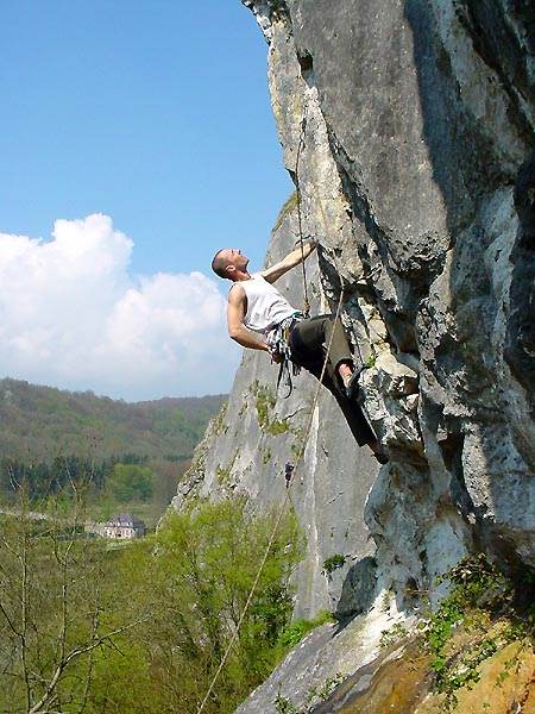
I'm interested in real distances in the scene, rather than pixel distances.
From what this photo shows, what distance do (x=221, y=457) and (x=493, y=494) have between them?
101 ft

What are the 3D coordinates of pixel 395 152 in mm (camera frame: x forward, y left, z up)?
(7117, -1093, 1744)

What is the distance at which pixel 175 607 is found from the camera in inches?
858

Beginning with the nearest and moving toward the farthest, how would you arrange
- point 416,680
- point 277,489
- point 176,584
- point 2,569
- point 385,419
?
point 416,680, point 385,419, point 2,569, point 176,584, point 277,489

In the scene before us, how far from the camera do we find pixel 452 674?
22.0 feet

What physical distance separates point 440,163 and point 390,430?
2987mm

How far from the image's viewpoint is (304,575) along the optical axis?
2233cm

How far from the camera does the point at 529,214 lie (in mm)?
4906

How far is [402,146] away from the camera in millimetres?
7066

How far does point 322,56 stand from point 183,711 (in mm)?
17375

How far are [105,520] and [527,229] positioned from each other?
16.3 meters

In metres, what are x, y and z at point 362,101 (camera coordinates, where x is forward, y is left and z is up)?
(7.51, -0.85, 2.30)

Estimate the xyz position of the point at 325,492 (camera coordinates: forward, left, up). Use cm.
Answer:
(1958, -136, -317)

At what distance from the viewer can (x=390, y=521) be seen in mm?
10219

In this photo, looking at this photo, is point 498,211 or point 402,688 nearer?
point 498,211

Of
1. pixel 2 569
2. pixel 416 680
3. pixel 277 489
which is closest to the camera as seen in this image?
pixel 416 680

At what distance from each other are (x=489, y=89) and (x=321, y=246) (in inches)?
132

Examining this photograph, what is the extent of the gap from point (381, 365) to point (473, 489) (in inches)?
80.6

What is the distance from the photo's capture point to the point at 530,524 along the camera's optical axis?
5996 millimetres

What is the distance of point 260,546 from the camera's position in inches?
915

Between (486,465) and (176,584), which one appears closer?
(486,465)

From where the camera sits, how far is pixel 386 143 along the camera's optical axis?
7.20 meters

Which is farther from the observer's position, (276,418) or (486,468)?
(276,418)
